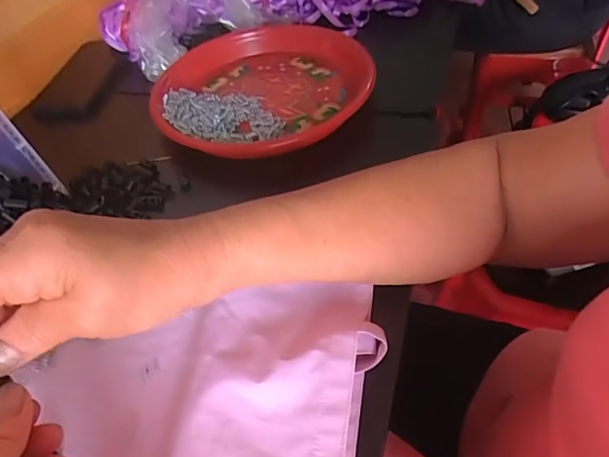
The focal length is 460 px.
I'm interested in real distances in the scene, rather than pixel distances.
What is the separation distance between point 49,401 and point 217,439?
0.413 feet

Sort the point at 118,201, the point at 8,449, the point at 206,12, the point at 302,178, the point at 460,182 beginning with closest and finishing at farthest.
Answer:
the point at 8,449 → the point at 460,182 → the point at 118,201 → the point at 302,178 → the point at 206,12

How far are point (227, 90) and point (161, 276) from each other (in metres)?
0.366

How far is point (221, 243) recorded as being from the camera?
24.0 cm

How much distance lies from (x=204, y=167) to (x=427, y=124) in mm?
231

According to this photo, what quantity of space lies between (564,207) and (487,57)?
37.15 inches

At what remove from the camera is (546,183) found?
0.279 m

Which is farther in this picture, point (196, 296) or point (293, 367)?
point (293, 367)

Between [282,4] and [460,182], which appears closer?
[460,182]

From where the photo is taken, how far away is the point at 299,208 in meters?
0.267

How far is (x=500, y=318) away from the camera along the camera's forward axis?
61.8cm

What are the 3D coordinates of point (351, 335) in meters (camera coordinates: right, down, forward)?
(0.029, 0.066, 0.284)

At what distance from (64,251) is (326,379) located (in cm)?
15.7

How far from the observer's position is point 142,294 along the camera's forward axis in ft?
0.694

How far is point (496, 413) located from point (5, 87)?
64.1 cm

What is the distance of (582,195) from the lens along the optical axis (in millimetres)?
266

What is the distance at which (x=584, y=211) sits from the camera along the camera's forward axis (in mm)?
271

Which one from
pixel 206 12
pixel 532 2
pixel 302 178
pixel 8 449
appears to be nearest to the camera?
pixel 8 449

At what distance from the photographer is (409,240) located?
11.32 inches

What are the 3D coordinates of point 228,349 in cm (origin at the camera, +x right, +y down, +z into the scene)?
(-4.8, 7.7, 29.6)

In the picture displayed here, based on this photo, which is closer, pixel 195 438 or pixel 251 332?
pixel 195 438

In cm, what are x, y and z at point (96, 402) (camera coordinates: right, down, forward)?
(-13.5, 11.3, 30.0)

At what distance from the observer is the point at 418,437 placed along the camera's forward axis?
51.9 cm
